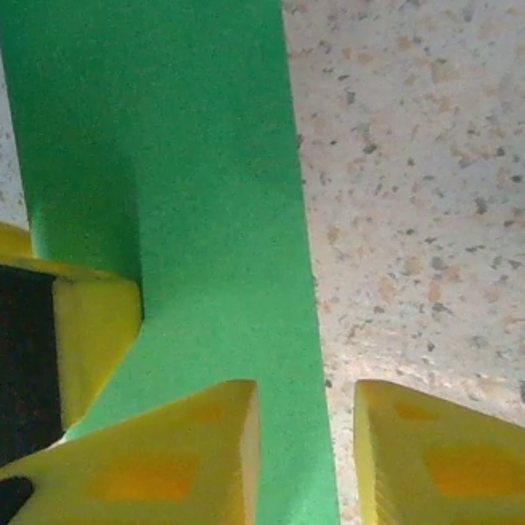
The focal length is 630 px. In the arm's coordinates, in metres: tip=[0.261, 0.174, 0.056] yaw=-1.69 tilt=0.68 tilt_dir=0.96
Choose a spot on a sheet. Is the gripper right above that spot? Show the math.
Sheet: at (159, 76)
Spot straight below the gripper: (439, 313)
Error right in the image ≈ -0.075 m
Error up in the image ≈ 0.049 m
Image right, in the arm's axes = (cos(yaw), sin(yaw)) = (cos(-1.69), sin(-1.69)) = (-0.119, -0.993)
Image up, in the arm's axes = (-sin(yaw), cos(yaw)) = (0.993, -0.119)
Move = error right * image right + error up * image up = -0.075 * (-0.119, -0.993) + 0.049 * (0.993, -0.119) = (0.058, 0.069) m
Goal = tip + move = (0.261, 0.174) + (0.058, 0.069) = (0.319, 0.243) m
Length of the move = sqrt(0.058^2 + 0.069^2) = 0.090 m
Lined up (within 0.02 m)? 0.090 >= 0.02, so no
